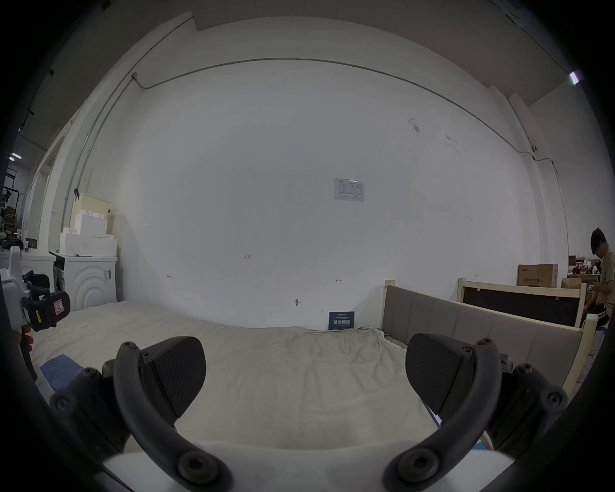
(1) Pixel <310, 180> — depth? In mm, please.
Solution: It's 1220 millimetres away.
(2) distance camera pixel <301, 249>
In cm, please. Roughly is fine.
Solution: Its depth is about 118 centimetres.
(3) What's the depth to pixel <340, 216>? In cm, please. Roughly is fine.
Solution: Pixel <340, 216> sits about 122 centimetres away.
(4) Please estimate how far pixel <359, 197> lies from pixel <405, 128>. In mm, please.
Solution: roughly 933 millimetres
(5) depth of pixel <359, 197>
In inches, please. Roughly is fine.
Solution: Approximately 49 inches.
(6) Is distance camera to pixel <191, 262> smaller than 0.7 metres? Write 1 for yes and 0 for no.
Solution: 0
